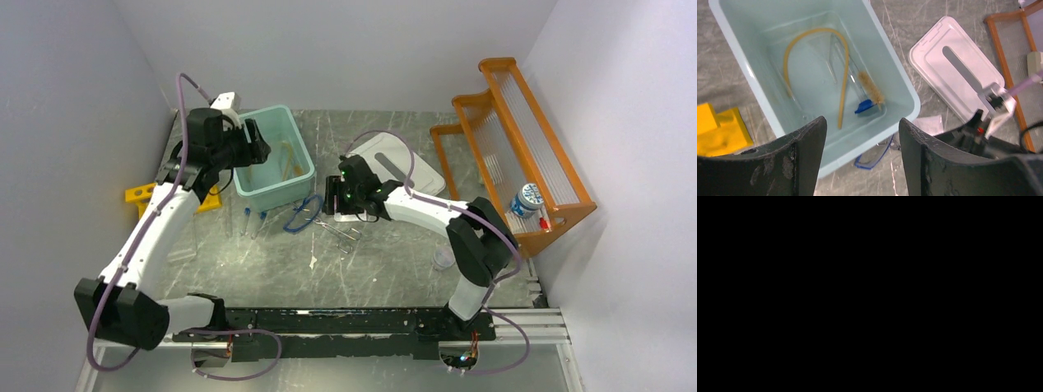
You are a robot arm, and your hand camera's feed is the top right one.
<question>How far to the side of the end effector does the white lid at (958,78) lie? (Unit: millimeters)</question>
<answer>About 252 millimeters to the right.</answer>
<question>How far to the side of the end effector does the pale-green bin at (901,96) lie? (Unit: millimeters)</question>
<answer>About 62 millimeters to the right.</answer>
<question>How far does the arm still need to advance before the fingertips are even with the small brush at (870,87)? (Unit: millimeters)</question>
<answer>168 millimeters from the fingertips.</answer>
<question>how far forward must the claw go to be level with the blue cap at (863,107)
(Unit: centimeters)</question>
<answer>Approx. 13.7 centimeters.</answer>
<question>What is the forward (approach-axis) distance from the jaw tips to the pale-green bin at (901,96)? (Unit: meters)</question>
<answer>About 0.121 meters.</answer>
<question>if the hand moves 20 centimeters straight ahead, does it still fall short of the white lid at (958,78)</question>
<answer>Yep</answer>
